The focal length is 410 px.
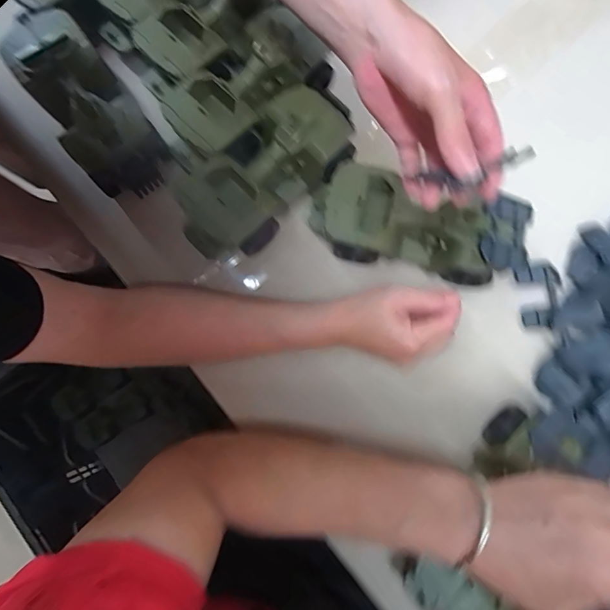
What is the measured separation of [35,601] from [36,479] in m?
0.788

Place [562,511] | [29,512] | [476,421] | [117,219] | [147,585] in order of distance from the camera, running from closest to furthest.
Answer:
[147,585]
[562,511]
[476,421]
[117,219]
[29,512]

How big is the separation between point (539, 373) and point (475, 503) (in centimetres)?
19.7

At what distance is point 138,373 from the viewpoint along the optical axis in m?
1.042

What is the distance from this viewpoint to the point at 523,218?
361 mm

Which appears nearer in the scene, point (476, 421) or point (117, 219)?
point (476, 421)

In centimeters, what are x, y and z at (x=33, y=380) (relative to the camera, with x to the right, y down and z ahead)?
(-61.9, 17.2, 95.8)

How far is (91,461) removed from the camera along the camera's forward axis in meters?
1.030

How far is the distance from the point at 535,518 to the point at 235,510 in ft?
0.631

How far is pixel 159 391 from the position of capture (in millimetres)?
1030

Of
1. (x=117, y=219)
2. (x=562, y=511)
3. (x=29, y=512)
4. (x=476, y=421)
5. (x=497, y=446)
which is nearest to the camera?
(x=562, y=511)

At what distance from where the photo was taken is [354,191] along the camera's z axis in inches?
14.47

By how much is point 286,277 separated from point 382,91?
210 millimetres

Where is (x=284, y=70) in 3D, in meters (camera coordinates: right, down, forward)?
(-0.020, -0.231, 0.397)

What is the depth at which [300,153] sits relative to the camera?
386 mm

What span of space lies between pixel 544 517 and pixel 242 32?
495mm

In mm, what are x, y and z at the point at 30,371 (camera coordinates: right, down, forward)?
(-629, 152, 961)

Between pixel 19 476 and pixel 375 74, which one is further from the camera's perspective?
pixel 19 476

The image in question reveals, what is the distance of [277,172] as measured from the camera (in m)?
0.396

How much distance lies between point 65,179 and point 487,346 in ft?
1.552

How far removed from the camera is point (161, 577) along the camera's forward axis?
0.227 metres

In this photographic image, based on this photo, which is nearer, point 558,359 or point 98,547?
point 98,547

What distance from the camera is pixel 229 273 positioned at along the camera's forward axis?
434 millimetres
